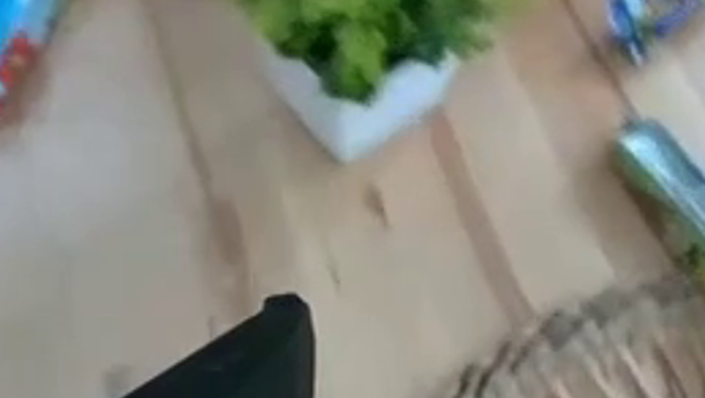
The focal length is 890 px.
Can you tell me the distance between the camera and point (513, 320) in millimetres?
380

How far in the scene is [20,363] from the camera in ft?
1.211

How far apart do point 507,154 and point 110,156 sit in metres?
0.184

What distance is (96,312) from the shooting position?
15.00 inches

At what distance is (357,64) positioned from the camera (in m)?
0.315

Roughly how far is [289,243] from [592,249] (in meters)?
0.137

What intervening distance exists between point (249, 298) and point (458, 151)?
0.121 meters

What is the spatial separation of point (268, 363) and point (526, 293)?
31.1 centimetres

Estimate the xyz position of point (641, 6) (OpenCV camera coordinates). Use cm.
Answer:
(15.0, -10.0, 44.3)

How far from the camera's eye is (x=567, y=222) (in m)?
0.404

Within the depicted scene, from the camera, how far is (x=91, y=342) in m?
0.374

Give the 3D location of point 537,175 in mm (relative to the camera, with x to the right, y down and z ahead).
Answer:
(89, -11, 417)

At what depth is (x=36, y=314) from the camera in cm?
38.0

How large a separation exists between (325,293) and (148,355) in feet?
0.248

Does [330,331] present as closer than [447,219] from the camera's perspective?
Yes

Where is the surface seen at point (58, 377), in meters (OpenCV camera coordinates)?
(-0.114, 0.070, 0.367)

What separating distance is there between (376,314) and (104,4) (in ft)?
0.710

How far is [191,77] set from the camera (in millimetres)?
442

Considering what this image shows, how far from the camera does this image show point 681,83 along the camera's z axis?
447 millimetres
